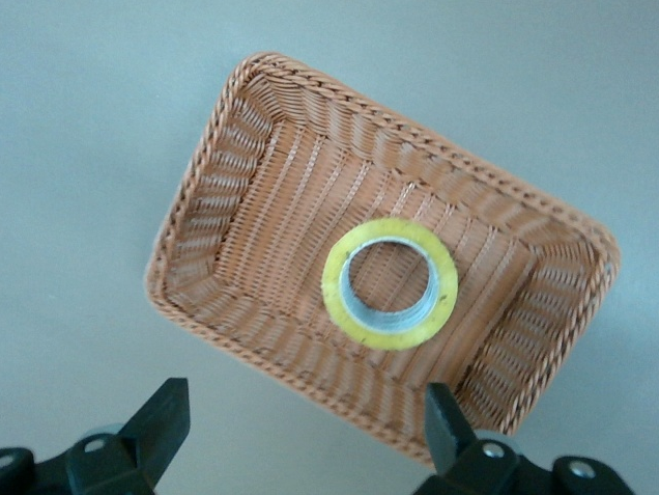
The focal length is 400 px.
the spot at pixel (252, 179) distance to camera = 0.389 m.
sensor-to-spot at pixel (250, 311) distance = 0.390 m.
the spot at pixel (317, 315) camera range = 0.398 m.
